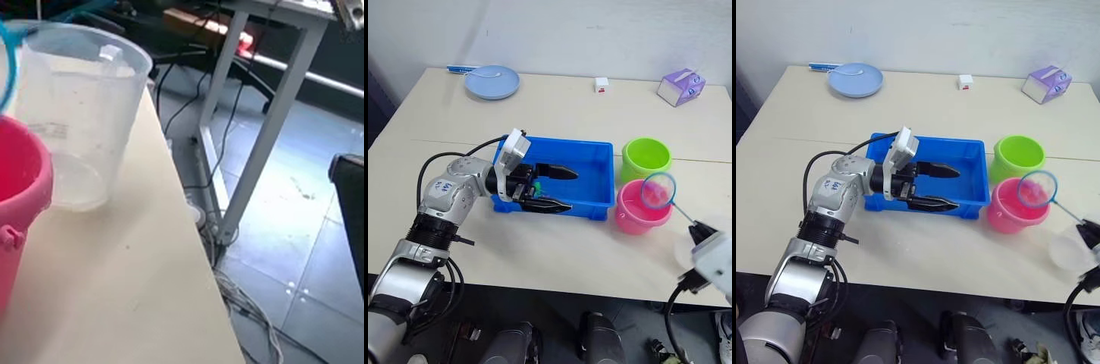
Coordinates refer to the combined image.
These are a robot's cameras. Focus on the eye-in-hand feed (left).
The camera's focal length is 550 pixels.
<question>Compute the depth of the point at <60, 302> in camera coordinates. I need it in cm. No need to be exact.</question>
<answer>32 cm</answer>
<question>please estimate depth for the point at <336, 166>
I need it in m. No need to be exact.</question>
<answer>0.11 m</answer>
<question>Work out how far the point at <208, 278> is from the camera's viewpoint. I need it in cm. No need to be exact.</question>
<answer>38 cm</answer>
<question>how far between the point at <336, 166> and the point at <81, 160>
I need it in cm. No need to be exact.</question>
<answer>31 cm</answer>
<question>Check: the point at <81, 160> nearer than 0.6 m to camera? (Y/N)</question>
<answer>Y</answer>
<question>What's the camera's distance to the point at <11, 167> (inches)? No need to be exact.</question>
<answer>12 in</answer>
